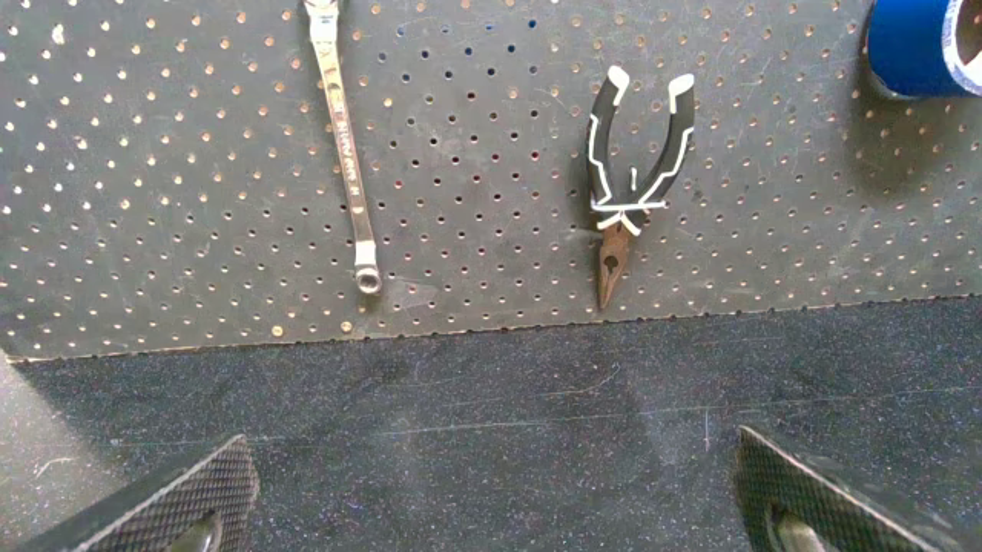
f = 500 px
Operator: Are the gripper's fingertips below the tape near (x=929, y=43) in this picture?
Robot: yes
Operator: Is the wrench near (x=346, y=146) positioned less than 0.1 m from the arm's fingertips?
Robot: no
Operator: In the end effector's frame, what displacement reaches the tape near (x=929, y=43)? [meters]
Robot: right: 0.231 m, up: 0.068 m and forward: 0.246 m
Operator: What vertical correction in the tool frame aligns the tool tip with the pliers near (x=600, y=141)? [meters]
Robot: up: 0.015 m
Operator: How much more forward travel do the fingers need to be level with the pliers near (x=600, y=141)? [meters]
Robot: approximately 0.233 m
